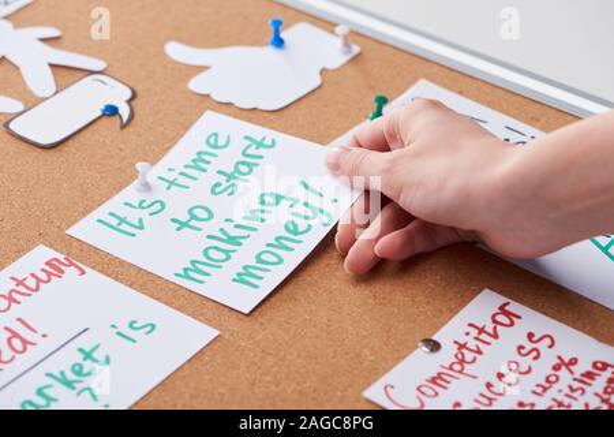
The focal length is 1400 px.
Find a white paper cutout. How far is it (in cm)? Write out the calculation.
Pixel: (223, 210)
Opposite edges: (67, 232), (345, 186)
Apparent size = √((345 - 67)² + (232 - 186)²) = 282 px
Real size ≈ 15.0 cm
Distance from the camera = focal length · real size / apparent size = 1400 · 15.0 / 282 = 74.5 cm
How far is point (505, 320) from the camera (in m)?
0.683
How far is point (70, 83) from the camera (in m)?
0.842
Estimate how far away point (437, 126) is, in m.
0.713
